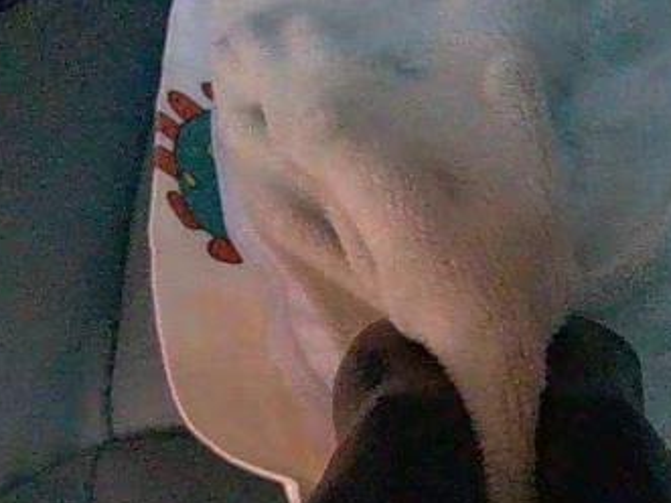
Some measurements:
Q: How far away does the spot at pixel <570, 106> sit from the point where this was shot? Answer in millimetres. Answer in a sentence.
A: The estimated depth of the spot at pixel <570, 106> from the camera is 121 mm.
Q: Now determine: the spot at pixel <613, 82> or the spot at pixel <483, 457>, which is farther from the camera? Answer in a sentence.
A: Of the spot at pixel <613, 82> and the spot at pixel <483, 457>, the camera is farther from the spot at pixel <613, 82>.
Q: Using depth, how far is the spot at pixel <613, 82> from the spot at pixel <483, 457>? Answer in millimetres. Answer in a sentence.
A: A straight line from the spot at pixel <613, 82> to the spot at pixel <483, 457> would be 81 mm long.
